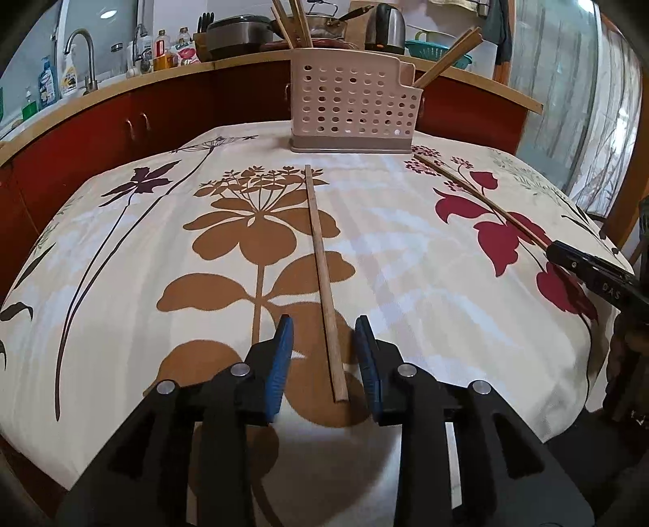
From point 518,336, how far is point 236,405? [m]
0.167 meters
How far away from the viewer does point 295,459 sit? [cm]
8.1 centimeters
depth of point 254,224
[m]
0.195 meters
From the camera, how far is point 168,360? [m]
0.108 meters
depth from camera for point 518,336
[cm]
12.4 centimeters
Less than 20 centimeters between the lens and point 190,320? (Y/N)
Y
